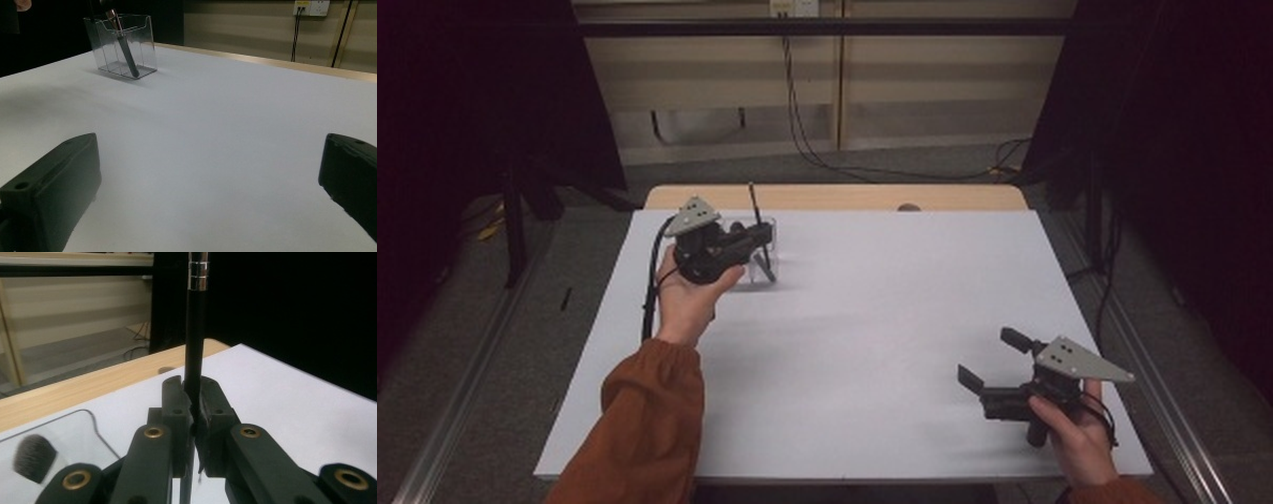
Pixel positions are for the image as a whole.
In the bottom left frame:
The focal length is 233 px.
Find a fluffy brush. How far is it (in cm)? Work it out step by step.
Position in the image: (34, 456)
Opposite edges: (16, 448), (50, 465)
Apparent span = √((50 − 16)² + (465 − 448)²) = 38 px
Physical span ≈ 1.9 cm
Distance from the camera = focal length × physical span / apparent span = 233 × 1.9 / 38 = 11.7 cm
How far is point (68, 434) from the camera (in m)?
0.183
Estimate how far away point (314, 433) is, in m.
0.360
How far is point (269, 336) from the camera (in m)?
1.025
